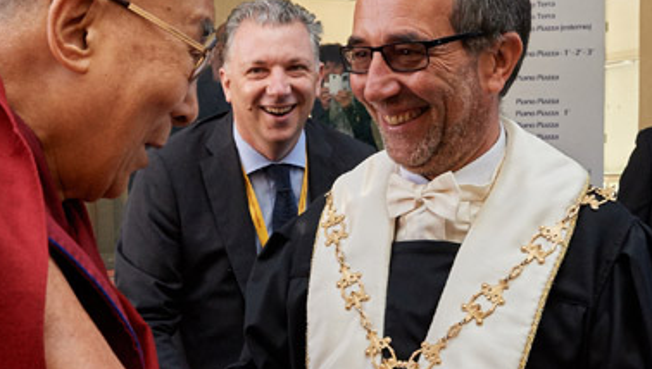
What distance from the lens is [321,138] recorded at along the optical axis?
11.3ft

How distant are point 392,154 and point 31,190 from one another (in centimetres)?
98

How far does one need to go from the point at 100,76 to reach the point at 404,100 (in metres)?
0.76

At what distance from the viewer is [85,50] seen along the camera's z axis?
132 cm

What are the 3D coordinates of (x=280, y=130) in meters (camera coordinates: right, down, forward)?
(-0.14, -0.17, 3.20)

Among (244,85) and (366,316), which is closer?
(366,316)

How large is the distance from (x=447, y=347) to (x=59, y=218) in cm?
81

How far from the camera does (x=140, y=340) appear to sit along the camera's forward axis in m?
1.39

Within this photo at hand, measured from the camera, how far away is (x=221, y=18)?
6170mm

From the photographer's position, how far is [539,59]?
4.60m

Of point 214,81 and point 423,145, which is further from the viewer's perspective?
point 214,81

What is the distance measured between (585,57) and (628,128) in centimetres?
383

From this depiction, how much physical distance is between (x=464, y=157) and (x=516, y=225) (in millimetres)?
189

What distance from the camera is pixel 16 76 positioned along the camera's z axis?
51.9 inches

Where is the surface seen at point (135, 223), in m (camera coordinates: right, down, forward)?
(-0.59, 0.12, 3.21)

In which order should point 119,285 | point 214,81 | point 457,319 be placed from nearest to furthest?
point 457,319 < point 119,285 < point 214,81

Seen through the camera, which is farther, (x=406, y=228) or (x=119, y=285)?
(x=119, y=285)

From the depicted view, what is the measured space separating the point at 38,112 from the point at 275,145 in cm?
192

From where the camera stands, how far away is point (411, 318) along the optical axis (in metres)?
1.93

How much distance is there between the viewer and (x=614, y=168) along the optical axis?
842 cm

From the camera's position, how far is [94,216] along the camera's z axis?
585 cm

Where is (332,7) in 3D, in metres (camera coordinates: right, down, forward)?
(0.04, -1.08, 6.36)

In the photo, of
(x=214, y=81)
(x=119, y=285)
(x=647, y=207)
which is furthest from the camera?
(x=214, y=81)
